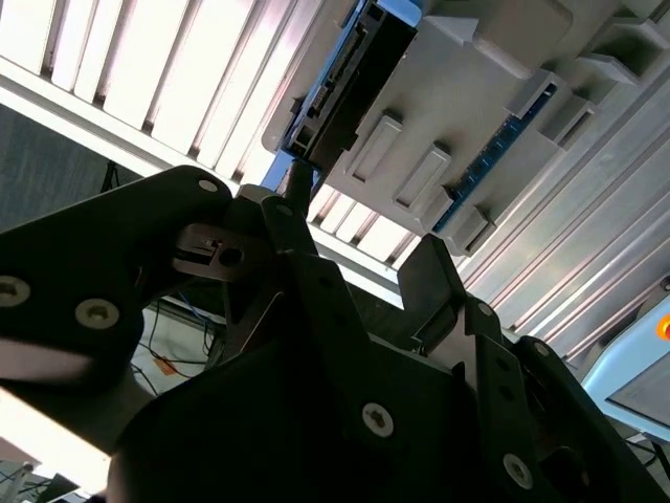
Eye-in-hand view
Of point (x=258, y=49) and point (x=295, y=135), the camera is farther from point (x=258, y=49).
Of point (x=157, y=38) and point (x=468, y=230), the camera is farther from point (x=468, y=230).
Of point (x=131, y=128) and point (x=585, y=255), the camera is farther from point (x=585, y=255).
The 3D distance between point (x=131, y=128) and point (x=157, y=38) comes to 0.07m.
The distance between the lens and point (x=443, y=189) is 0.34m.
